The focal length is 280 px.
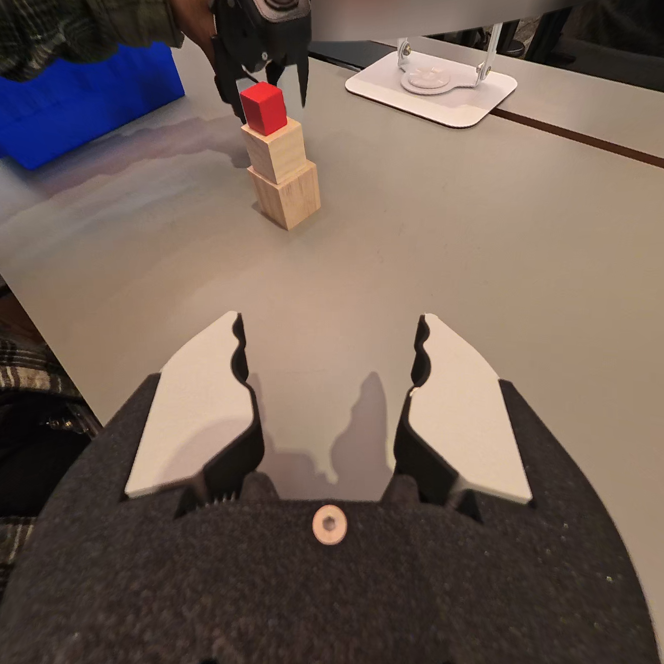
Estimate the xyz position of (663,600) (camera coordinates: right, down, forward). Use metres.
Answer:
(0.184, 0.150, 0.155)

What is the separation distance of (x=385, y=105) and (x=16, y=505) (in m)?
0.60

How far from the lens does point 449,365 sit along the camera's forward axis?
3.66 inches

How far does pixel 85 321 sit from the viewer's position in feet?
0.88

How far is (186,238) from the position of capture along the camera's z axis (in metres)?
0.31

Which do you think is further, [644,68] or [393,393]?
[644,68]

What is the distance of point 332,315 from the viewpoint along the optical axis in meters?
0.26

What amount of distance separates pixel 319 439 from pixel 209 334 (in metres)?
0.13

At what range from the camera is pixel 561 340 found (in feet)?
0.75

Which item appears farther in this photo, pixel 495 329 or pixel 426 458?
pixel 495 329

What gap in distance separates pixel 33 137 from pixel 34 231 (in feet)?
0.49

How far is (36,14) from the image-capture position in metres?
0.25

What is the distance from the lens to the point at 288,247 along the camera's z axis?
29.8cm

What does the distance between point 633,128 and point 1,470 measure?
74.3 cm

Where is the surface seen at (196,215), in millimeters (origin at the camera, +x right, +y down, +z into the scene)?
(-160, -138, 330)

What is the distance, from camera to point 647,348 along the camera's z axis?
0.22m

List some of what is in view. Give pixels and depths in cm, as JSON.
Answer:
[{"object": "grey table", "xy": [467, 250], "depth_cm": 28.0}, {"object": "big wooden cube", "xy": [286, 196], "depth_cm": 27.7}, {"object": "red cube", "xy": [264, 107], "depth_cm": 22.2}, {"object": "smaller wooden cube", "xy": [275, 151], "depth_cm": 24.4}]

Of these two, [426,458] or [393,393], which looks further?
[393,393]
